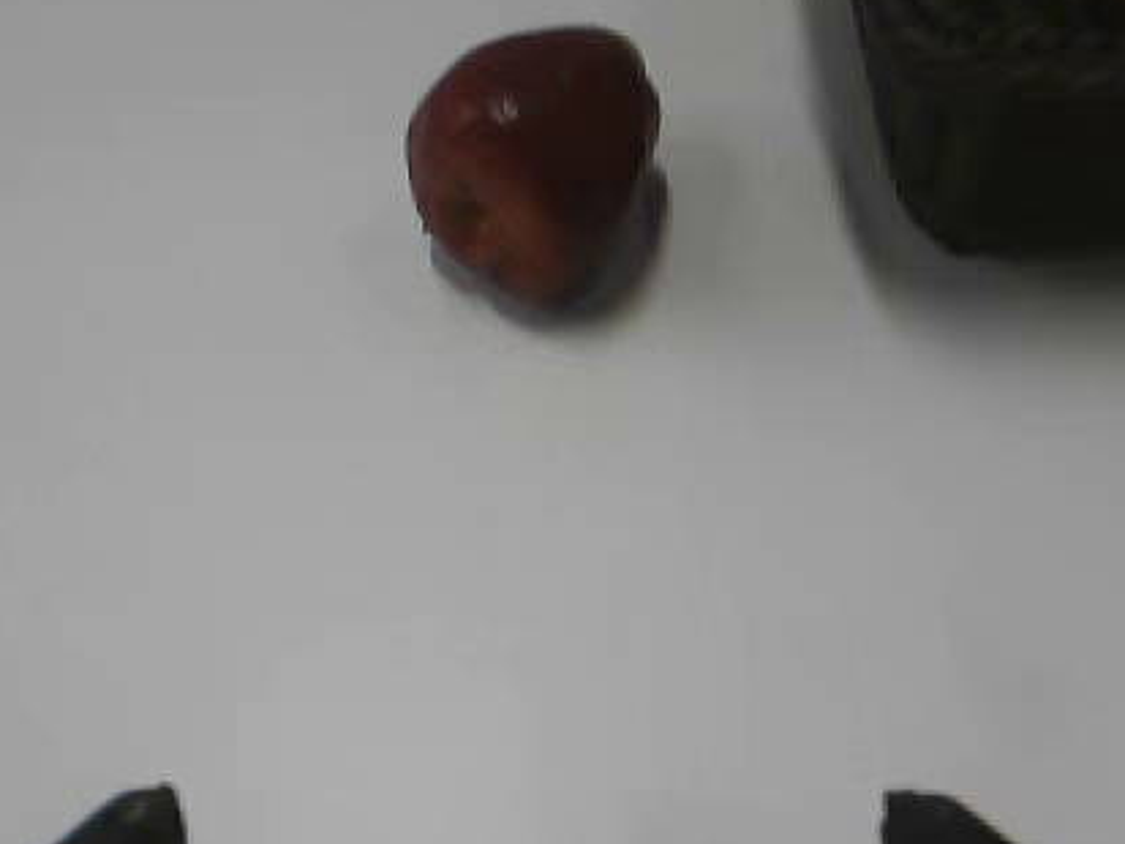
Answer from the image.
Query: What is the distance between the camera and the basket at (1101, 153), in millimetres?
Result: 366
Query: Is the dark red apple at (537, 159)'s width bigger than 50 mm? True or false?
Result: True.
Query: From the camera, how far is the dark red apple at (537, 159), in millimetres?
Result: 374
